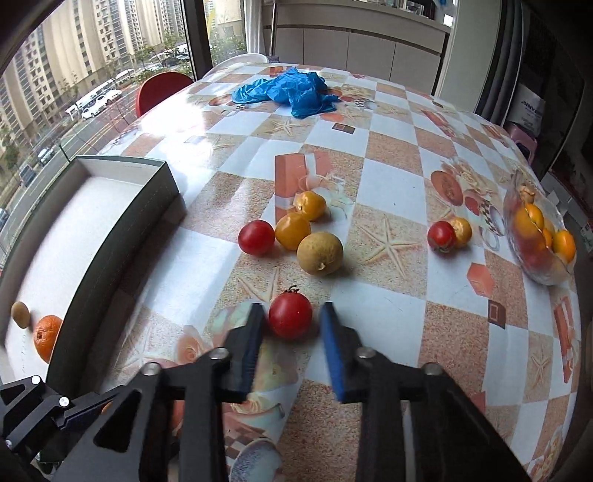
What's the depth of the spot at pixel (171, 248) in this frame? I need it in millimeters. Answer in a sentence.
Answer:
The camera's distance to the spot at pixel (171, 248) comes out to 153 millimeters.
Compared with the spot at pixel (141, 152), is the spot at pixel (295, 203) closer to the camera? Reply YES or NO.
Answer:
YES.
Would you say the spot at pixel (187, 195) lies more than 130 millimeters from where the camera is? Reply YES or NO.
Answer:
YES.
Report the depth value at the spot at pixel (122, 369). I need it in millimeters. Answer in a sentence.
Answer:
The spot at pixel (122, 369) appears at a camera distance of 106 millimeters.
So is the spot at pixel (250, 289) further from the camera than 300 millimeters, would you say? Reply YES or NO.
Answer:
NO.
